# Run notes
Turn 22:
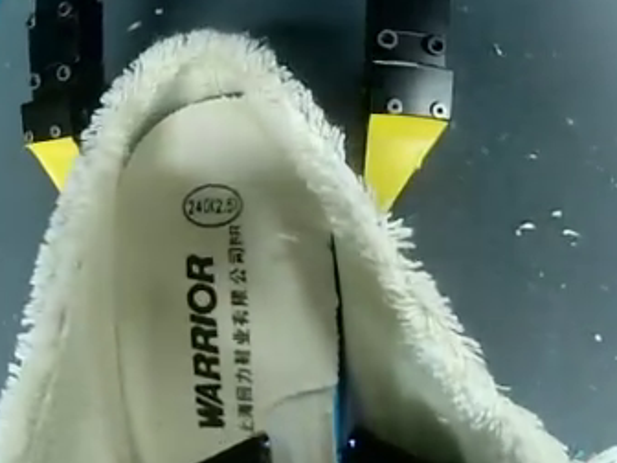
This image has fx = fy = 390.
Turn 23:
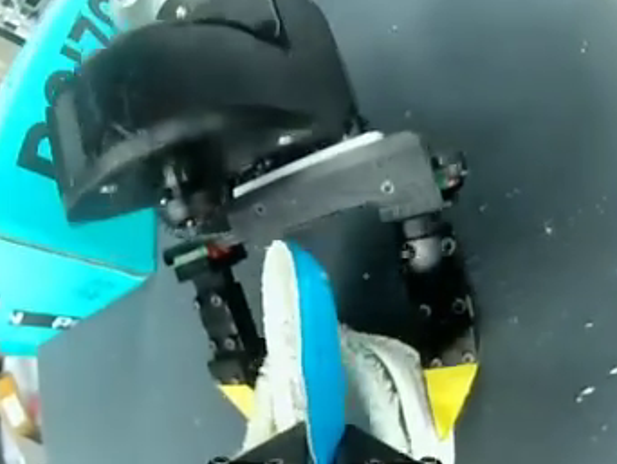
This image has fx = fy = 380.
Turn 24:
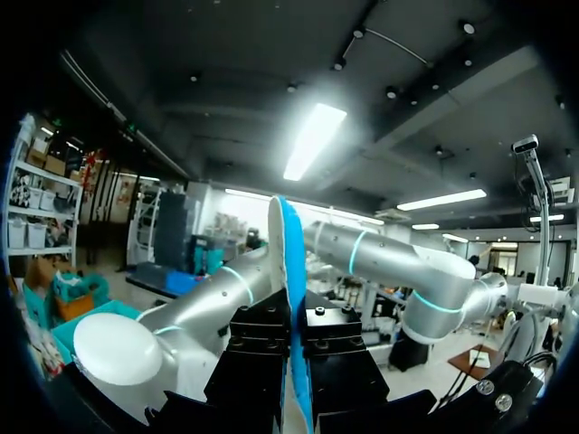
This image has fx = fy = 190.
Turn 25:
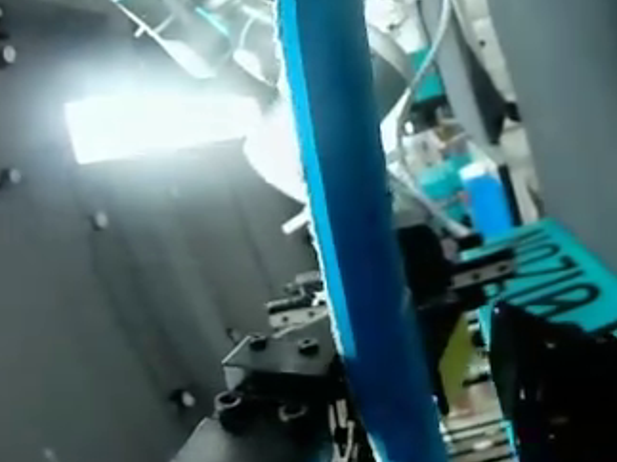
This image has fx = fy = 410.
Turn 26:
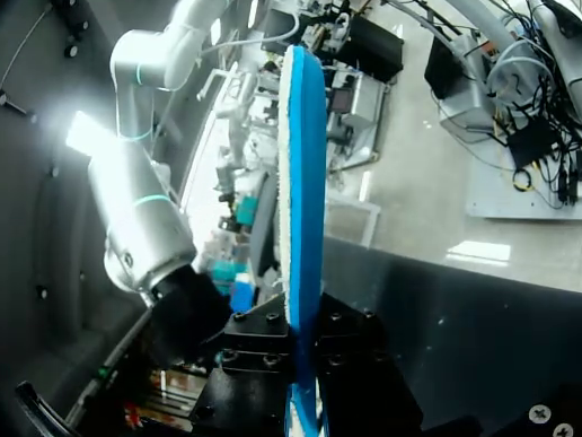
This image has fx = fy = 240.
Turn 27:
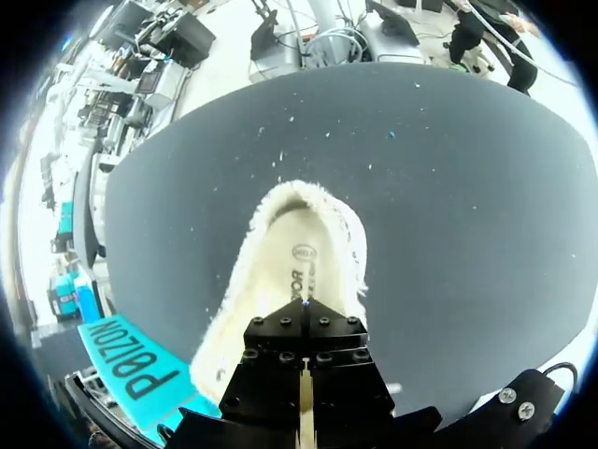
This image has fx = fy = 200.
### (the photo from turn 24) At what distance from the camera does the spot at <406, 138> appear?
Close to 233.7 cm.

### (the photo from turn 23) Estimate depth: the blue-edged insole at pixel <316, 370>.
The depth is 10.0 cm.

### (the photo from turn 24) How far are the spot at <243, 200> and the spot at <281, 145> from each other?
approx 206.3 cm

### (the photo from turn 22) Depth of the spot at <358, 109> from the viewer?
Depth: 13.1 cm.

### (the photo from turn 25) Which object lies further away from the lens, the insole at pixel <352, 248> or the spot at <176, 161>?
Probably the spot at <176, 161>.

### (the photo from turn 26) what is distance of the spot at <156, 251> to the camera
That's 21.4 cm.

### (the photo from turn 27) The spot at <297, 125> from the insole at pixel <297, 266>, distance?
roughly 11.8 cm

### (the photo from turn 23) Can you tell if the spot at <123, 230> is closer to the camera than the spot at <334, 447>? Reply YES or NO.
NO

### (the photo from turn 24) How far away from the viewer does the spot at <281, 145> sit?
333.9 cm from the camera.

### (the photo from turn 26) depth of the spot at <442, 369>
Roughly 14.1 cm from the viewpoint.

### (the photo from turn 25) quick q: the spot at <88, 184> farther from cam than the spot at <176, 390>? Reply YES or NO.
NO

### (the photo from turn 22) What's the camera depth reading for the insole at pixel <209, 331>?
Maybe 10.4 cm.

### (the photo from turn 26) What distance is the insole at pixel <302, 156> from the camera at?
About 6.6 cm.

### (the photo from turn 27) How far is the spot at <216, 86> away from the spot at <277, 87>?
147.5 cm

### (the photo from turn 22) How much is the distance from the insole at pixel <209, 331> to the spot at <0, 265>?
About 10.4 cm, straight-line.

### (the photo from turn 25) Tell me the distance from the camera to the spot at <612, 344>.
7.2 cm from the camera.

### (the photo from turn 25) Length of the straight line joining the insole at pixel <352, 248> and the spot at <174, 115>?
Roughly 265.2 cm in a straight line.

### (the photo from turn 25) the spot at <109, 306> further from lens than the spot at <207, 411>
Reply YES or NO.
NO

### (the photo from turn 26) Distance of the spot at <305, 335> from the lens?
Around 8.4 cm.

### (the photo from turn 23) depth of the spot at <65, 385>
About 32.6 cm from the camera.

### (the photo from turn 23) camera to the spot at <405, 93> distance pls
Approximately 20.8 cm.

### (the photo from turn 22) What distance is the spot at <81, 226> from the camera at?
Depth: 8.5 cm.

